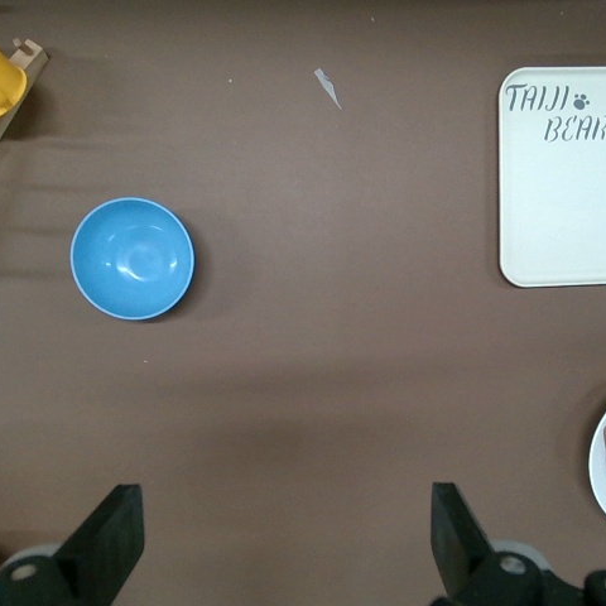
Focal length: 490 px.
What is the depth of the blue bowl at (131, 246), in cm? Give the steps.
Real size ≈ 13.8 cm
Edge pixels: (132, 197), (132, 320)
Size in pixels = 320 − 197 = 123 px
Distance = focal length × real size / size in pixels = 490 × 13.8 / 123 = 55.0 cm
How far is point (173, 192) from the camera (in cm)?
58.6
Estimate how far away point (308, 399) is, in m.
0.615
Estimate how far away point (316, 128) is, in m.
0.589
